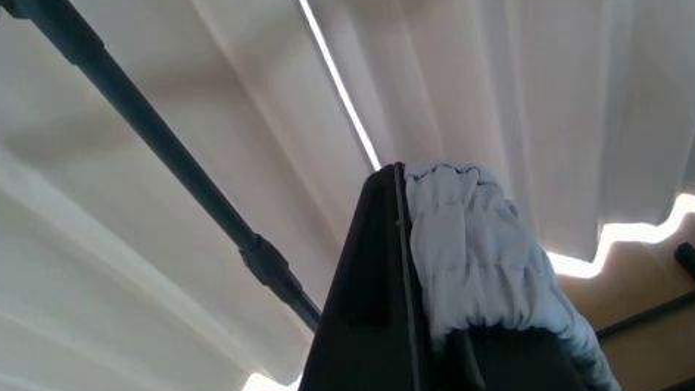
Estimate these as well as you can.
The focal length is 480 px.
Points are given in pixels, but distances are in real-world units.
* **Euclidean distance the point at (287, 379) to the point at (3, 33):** 95.6 centimeters
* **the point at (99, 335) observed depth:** 93.4 centimeters
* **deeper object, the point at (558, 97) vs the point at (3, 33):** the point at (558, 97)
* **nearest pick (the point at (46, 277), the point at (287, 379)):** the point at (46, 277)
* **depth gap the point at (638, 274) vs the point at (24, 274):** 29.4 centimeters
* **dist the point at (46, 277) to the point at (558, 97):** 90.0 centimeters
